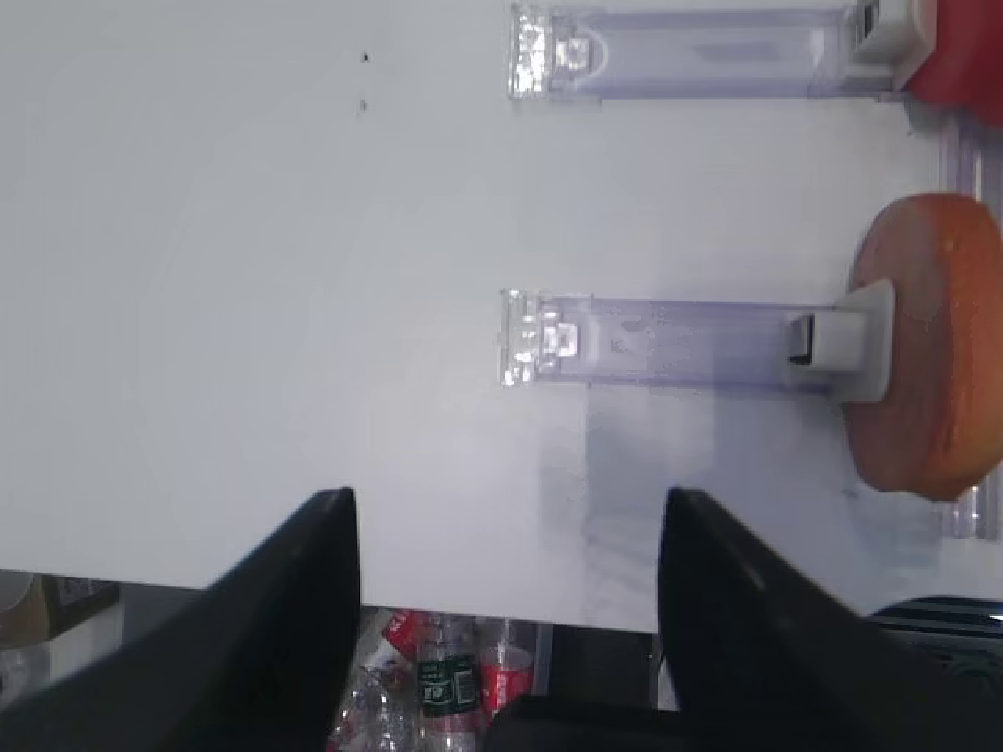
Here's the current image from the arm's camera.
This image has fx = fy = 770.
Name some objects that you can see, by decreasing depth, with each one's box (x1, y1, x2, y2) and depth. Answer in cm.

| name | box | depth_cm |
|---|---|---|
| cardboard box | [0, 572, 119, 650] | 35.1 |
| plastic bottle | [329, 609, 418, 752] | 31.7 |
| plastic bottle | [417, 614, 483, 752] | 31.6 |
| clear plastic rail | [509, 5, 893, 100] | 31.2 |
| plastic bottle | [480, 619, 536, 721] | 31.1 |
| clear plastic rail | [500, 290, 827, 393] | 30.5 |
| orange round disc | [845, 194, 1003, 500] | 19.9 |

